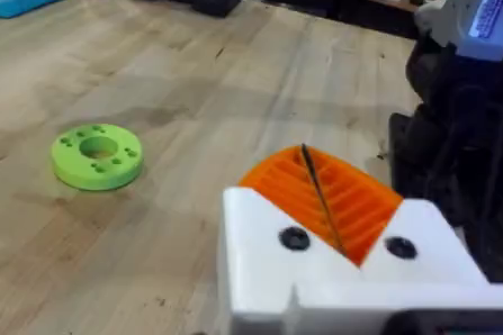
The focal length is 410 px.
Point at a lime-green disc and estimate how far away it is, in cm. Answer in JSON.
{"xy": [98, 148], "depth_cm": 43.2}
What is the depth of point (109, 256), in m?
0.335
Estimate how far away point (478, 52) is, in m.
0.383
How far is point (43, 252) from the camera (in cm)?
33.0
